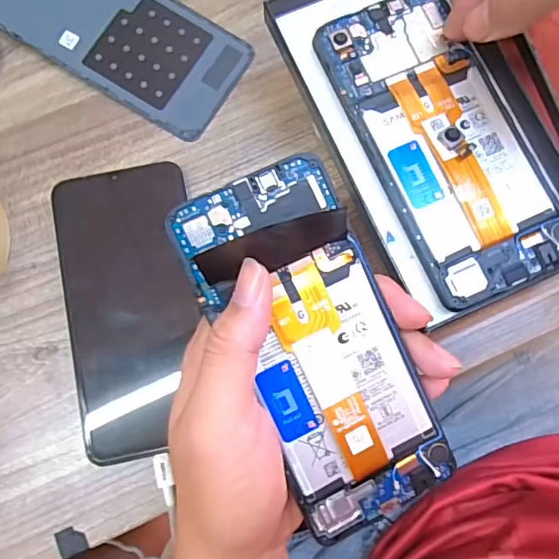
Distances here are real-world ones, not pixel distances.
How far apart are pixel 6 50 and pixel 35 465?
9.81 inches

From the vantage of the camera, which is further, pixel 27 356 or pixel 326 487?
pixel 27 356

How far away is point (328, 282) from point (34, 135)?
0.211 m

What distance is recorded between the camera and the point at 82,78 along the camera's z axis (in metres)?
0.321

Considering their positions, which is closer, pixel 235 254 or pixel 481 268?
pixel 235 254

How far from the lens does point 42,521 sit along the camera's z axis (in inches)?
10.88

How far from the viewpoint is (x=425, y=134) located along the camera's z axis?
0.842ft

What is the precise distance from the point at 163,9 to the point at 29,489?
0.959ft

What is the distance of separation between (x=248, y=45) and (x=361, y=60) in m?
0.092

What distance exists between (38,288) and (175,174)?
0.335ft

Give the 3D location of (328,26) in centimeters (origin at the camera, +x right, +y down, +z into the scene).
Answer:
(2.6, -13.2, 27.0)

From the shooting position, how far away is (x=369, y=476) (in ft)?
0.757

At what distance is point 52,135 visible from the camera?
31.5 centimetres

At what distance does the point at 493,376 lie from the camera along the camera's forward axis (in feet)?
1.416

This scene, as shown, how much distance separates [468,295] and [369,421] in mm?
77

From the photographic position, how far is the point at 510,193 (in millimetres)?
251

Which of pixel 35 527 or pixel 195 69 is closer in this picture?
pixel 35 527

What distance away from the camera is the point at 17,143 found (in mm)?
316

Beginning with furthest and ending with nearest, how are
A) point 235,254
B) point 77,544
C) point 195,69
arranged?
point 195,69 → point 77,544 → point 235,254

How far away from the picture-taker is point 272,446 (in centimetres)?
20.9

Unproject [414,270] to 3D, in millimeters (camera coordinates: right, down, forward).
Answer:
(68, -4, 254)

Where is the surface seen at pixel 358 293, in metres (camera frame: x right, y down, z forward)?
(0.036, 0.006, 0.228)

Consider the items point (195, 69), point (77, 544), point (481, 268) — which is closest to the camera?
point (481, 268)
